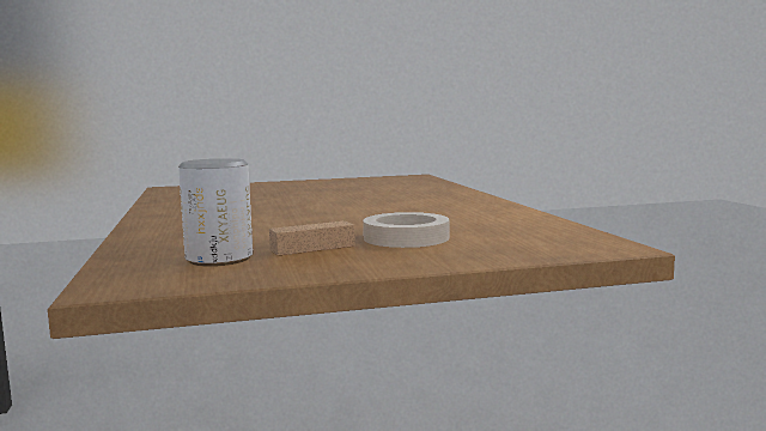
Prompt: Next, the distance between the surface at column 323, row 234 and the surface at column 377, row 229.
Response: 6.6 cm

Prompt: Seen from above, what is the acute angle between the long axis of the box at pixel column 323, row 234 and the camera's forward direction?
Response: 64 degrees

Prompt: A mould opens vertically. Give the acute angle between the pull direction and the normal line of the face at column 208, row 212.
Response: 90 degrees

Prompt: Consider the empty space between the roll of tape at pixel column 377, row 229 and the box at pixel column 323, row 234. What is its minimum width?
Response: 2.2 cm

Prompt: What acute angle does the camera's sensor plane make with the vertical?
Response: 10 degrees

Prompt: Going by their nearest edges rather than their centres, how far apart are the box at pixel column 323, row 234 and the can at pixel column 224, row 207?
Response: 2.4 cm

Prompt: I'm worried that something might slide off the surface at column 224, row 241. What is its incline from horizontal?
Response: 90 degrees

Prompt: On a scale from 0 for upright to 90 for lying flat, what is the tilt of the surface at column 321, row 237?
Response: 0 degrees

